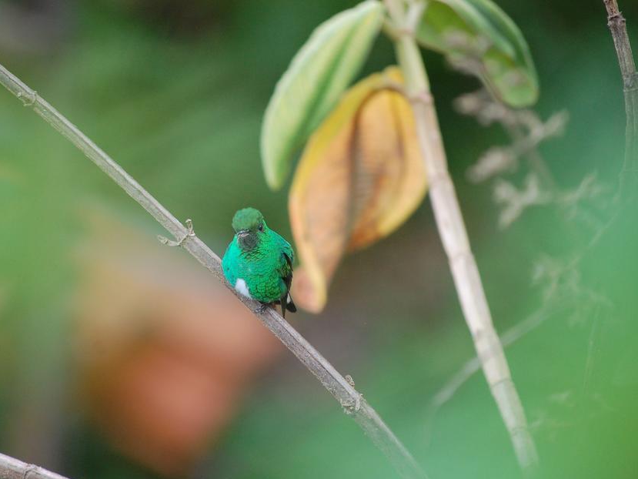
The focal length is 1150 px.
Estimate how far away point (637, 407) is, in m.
0.529
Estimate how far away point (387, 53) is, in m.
0.681
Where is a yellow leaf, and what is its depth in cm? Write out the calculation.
Location: (354, 181)
Edges: (302, 306), (399, 72)
Apparent span = √((399 − 302)² + (306 − 72)²) = 253 px
Actual span ≈ 15.1 cm
Depth = focal length × actual span ÷ apparent span = 1150 × 15.1 ÷ 253 = 68.6 cm
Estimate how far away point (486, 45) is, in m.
0.676
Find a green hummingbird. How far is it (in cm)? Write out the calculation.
Location: (258, 261)
Edges: (238, 209), (282, 316)
Apparent span = √((282 − 238)² + (316 − 209)²) = 116 px
Actual span ≈ 5.8 cm
Depth = focal length × actual span ÷ apparent span = 1150 × 5.8 ÷ 116 = 57.5 cm
